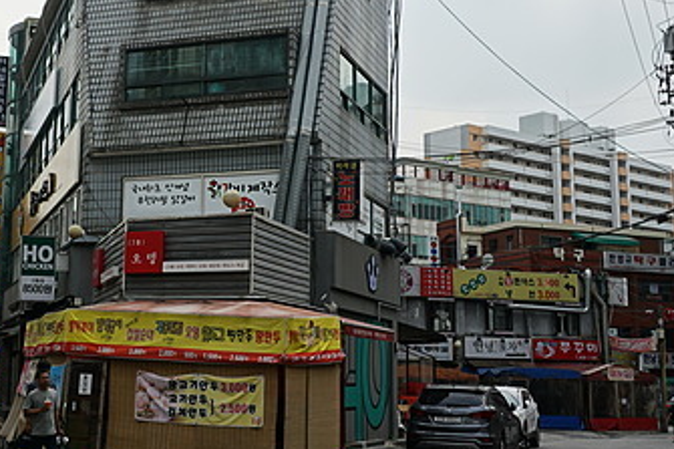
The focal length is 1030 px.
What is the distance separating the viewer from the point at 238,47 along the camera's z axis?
28513mm

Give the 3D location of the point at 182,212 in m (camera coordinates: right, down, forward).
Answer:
(-4.20, -0.33, 27.53)

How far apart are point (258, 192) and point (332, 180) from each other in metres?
1.99

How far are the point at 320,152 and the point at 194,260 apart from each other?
5.39 metres

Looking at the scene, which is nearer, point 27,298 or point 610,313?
point 27,298

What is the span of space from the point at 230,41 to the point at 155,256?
751cm

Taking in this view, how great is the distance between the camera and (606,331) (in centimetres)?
6689

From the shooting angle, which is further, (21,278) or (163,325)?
(21,278)

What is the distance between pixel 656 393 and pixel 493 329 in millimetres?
12239

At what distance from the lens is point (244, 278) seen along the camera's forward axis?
2327 centimetres

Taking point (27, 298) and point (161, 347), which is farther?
point (27, 298)

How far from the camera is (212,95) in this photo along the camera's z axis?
28372mm

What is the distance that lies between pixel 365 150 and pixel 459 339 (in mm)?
30170

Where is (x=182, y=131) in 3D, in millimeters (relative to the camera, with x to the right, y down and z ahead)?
(-4315, -2579, 28249)

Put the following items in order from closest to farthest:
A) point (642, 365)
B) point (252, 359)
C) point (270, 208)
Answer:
1. point (252, 359)
2. point (270, 208)
3. point (642, 365)

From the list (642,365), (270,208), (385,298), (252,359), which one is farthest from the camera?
(642,365)

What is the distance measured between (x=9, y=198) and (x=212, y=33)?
24.2m

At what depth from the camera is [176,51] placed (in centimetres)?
2892

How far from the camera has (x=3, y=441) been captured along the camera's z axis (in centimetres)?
2005

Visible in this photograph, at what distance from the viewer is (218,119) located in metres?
28.2

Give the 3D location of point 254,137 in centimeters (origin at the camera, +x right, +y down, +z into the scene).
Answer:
(-224, -233, 2757)

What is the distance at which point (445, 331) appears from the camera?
61.5m

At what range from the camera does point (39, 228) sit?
3759 centimetres
